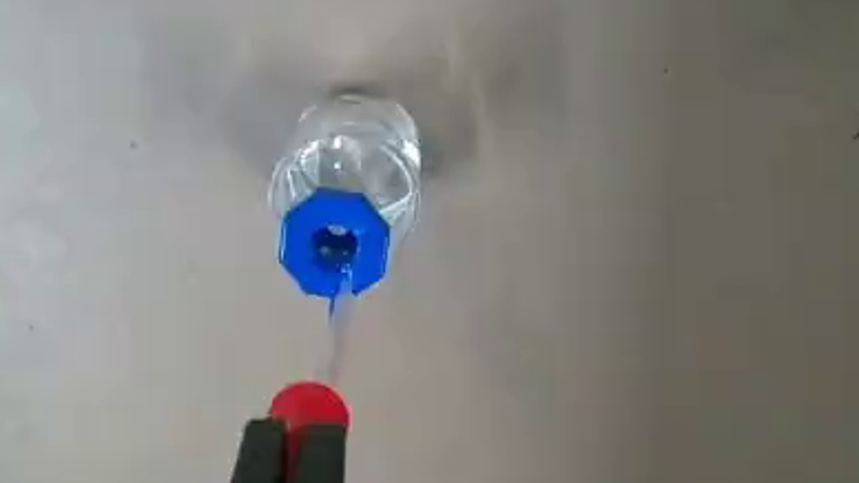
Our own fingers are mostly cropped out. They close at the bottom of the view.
tool tip to the bottle at [344, 200], distance please
(in centimeters)
About 12.0 centimeters.
In this image, how far are the gripper's fingertips from the red-tipped dropper at [306, 406] in centimeters?
I'd put it at 1.1 centimeters.
